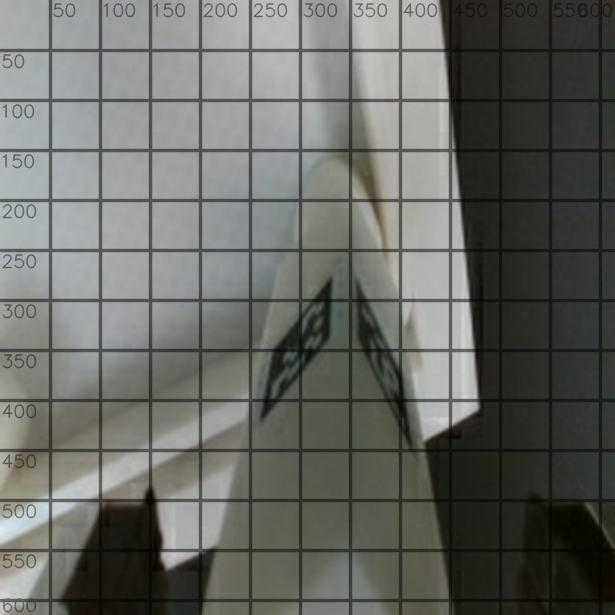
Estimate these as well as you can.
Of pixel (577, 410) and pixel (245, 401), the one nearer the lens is pixel (245, 401).
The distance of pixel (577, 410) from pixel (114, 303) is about 228 mm.
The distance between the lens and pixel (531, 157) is 191 mm.
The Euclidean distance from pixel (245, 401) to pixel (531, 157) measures 137 mm.
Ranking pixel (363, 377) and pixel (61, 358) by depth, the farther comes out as pixel (61, 358).
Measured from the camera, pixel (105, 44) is 170 mm away.
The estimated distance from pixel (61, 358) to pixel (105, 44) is 84 mm.
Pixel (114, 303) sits 195 mm from the camera.
